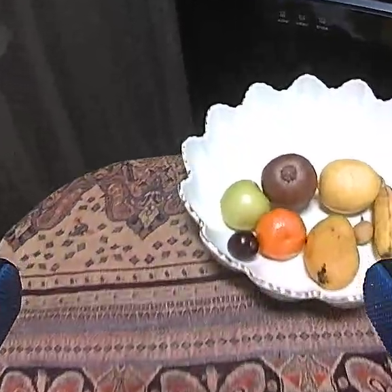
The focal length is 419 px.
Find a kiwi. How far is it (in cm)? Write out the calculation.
Location: (289, 180)
Edges: (261, 176), (316, 188)
Size in the image = √((316 − 261)² + (188 − 176)²) = 56 px
Physical size ≈ 5.4 cm
Depth = focal length × physical size / size in the image = 419 × 5.4 / 56 = 40.4 cm
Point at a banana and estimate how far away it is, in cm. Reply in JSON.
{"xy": [386, 224], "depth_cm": 35.4}
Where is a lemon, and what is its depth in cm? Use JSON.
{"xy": [349, 187], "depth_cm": 37.6}
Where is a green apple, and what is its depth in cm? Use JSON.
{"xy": [244, 204], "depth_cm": 38.4}
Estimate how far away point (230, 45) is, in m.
0.614
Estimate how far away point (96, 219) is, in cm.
45.2
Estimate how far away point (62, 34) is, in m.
0.504
